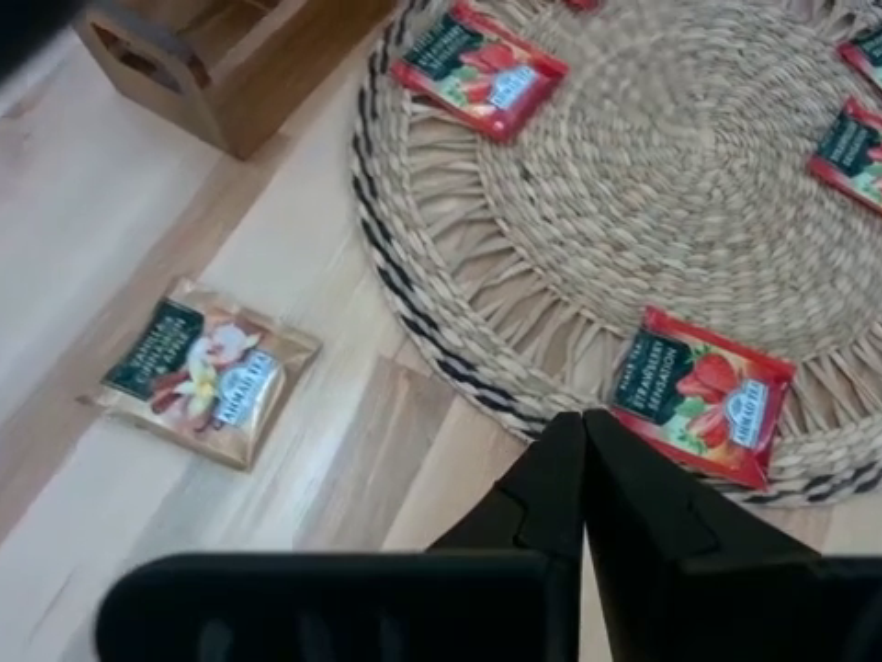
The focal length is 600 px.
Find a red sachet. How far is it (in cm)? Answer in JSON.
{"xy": [701, 396], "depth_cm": 26.5}
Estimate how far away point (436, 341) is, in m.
0.274
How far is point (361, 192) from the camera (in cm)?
29.4
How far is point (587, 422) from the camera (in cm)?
10.1
